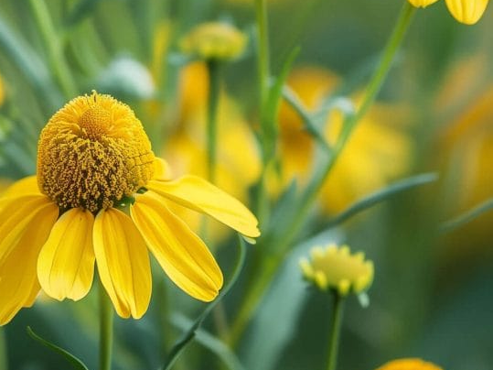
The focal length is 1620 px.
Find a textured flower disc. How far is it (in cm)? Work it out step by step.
Position in the image: (93, 155)
Edge pixels: (48, 196), (135, 116)
Size in the image = √((135 - 48)² + (196 - 116)²) = 118 px
True size ≈ 1.7 cm
Distance = focal length × true size / size in the image = 1620 × 1.7 / 118 = 23.3 cm
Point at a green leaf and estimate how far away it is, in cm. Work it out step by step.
Position in the image: (376, 200)
Edge pixels: (304, 238), (437, 172)
Size in the image = √((437 - 304)² + (238 - 172)²) = 148 px
True size ≈ 2.3 cm
Distance = focal length × true size / size in the image = 1620 × 2.3 / 148 = 25.2 cm
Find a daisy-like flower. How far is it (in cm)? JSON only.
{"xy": [91, 221], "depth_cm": 22.7}
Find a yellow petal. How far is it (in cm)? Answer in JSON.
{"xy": [23, 267], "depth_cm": 22.7}
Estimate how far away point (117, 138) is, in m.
0.23
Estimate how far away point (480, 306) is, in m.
0.40
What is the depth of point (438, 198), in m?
0.40
